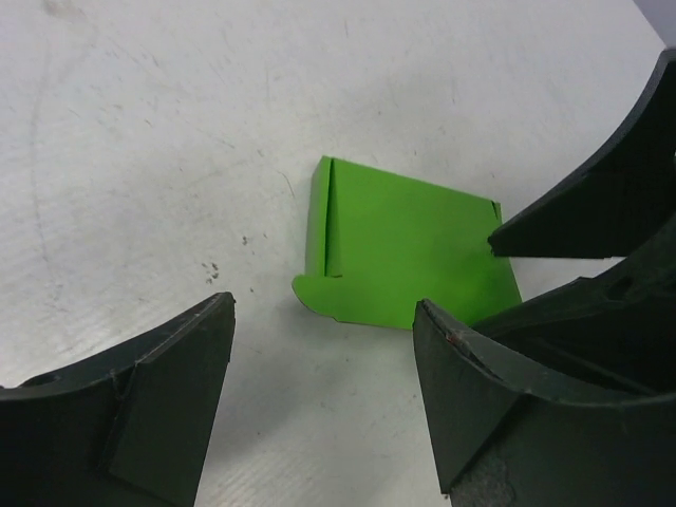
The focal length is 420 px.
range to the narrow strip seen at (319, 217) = 227 mm
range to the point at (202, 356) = 116 mm
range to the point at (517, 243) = 233 mm
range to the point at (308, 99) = 280 mm
